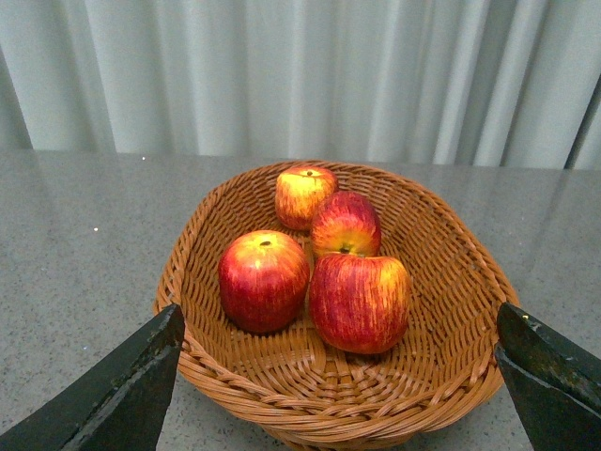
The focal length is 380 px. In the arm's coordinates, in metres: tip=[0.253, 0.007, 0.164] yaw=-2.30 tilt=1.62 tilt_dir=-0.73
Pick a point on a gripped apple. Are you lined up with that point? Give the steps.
Gripped apple: pixel (264, 267)
Going straight down, the gripper lands: below the picture
Gap right in the picture ~ -0.031 m
Gap up in the picture ~ 0.136 m
Picture right, in the arm's axes = (cos(yaw), sin(yaw)) = (cos(-2.30), sin(-2.30)) = (-0.666, -0.746)
Picture up, in the arm's axes = (-sin(yaw), cos(yaw)) = (0.746, -0.666)
Move = gap right * picture right + gap up * picture up = -0.031 * (-0.666, -0.746) + 0.136 * (0.746, -0.666) = (0.122, -0.067) m
New position = tip + move = (0.253, 0.007) + (0.122, -0.067) = (0.375, -0.060) m
Distance to move = sqrt(0.122**2 + (-0.067)**2) = 0.139 m
Lined up (within 0.02 m)? 0.139 >= 0.02, so no
